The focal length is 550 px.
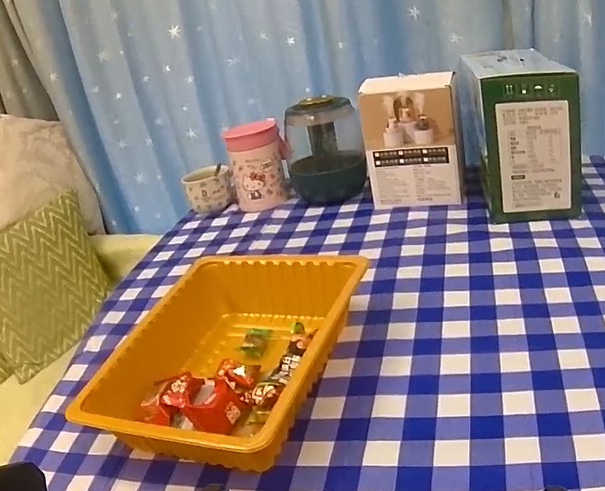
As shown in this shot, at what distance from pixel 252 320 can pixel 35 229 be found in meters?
0.98

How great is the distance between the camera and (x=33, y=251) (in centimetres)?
134.1

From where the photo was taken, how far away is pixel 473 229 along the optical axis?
716 millimetres

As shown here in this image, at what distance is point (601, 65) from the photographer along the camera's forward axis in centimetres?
84.7

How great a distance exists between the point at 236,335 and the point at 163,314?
9.0 cm

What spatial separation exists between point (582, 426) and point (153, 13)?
1.25 meters

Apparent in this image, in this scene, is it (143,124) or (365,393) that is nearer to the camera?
(365,393)

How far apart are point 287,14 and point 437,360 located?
0.85 meters

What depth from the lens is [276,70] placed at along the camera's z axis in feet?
3.87

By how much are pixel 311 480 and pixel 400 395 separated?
0.12 m

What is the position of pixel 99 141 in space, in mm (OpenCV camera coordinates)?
(-600, -327, 1557)

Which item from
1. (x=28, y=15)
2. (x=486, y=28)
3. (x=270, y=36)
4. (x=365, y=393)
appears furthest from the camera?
(x=28, y=15)

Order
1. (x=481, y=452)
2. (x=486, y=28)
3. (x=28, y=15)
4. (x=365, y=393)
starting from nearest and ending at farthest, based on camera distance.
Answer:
(x=481, y=452) → (x=365, y=393) → (x=486, y=28) → (x=28, y=15)

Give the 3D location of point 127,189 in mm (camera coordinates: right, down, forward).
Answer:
(-514, -180, 1585)

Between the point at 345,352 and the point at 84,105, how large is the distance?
130.9cm

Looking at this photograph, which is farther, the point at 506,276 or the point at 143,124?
the point at 143,124

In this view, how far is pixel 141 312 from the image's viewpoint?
721mm

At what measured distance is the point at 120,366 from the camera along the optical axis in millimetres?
521

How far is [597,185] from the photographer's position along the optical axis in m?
0.79

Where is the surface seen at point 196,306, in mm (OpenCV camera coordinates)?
(-123, 67, 633)

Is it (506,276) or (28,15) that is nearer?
(506,276)

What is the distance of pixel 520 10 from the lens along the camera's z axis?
0.89 metres

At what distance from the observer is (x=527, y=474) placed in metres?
0.36
